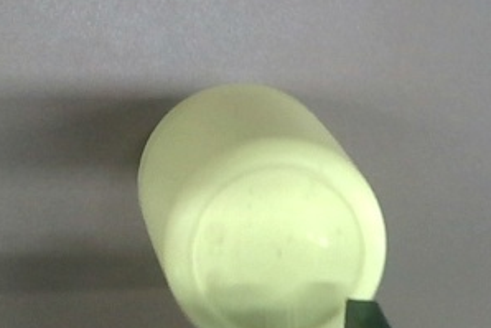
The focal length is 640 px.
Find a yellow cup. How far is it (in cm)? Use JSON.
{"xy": [264, 223], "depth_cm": 15.7}
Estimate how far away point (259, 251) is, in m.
0.157
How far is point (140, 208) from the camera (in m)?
0.237
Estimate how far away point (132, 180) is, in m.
0.237
